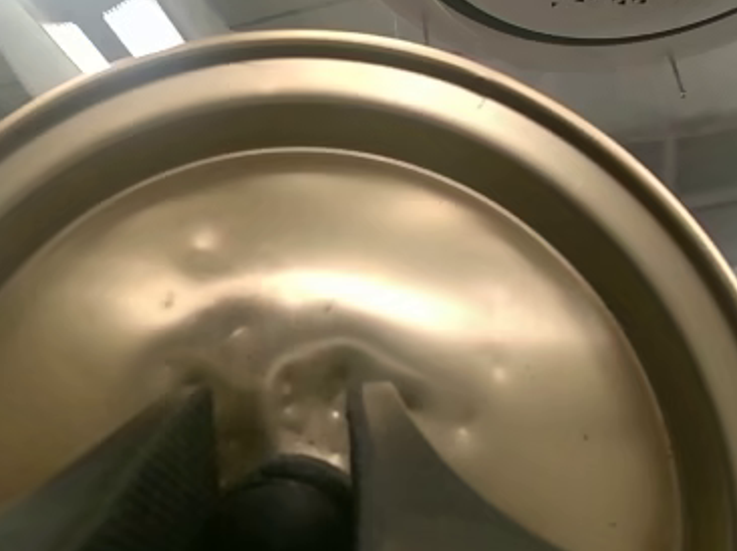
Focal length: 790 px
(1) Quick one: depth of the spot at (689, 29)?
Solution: Its depth is about 1.232 m.
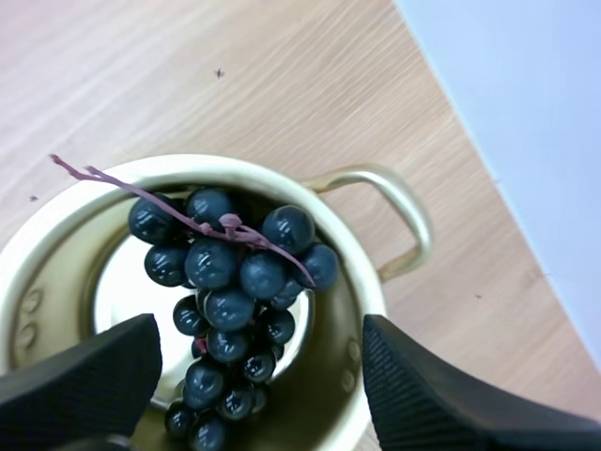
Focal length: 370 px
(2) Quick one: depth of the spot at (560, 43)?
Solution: Its depth is about 0.250 m.
